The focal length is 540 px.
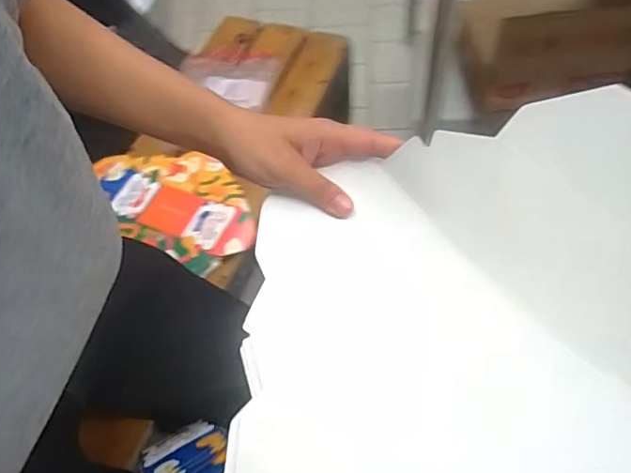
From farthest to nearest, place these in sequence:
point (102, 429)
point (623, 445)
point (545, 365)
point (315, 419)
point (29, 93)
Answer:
point (102, 429) > point (315, 419) > point (545, 365) > point (623, 445) > point (29, 93)

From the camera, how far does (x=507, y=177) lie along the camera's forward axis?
307 millimetres

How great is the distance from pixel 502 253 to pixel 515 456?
113 mm

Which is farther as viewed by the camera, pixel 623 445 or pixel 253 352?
pixel 253 352

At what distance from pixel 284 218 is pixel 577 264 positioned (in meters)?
0.18

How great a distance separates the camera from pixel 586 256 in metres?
0.29

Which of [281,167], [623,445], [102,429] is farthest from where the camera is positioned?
[102,429]

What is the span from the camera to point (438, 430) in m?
0.31

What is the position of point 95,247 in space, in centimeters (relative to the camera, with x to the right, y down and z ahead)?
(-12.3, 0.6, 29.9)

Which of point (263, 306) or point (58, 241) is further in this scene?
point (263, 306)

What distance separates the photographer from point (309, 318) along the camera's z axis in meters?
0.35

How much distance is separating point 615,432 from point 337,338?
0.16 m

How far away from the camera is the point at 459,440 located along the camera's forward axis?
305 mm

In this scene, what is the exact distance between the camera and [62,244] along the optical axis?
0.903ft

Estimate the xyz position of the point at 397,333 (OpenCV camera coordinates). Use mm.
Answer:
(52, 62, 337)

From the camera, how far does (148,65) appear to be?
38.9 cm

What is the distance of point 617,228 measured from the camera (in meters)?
0.28

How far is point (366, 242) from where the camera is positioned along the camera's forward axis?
358 millimetres

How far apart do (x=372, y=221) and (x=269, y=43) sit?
0.91 m

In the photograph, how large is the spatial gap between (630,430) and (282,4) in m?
2.07

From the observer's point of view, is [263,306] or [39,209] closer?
[39,209]

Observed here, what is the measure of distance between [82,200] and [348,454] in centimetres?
20.9

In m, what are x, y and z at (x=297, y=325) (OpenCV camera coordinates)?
(-0.012, 0.059, 0.352)
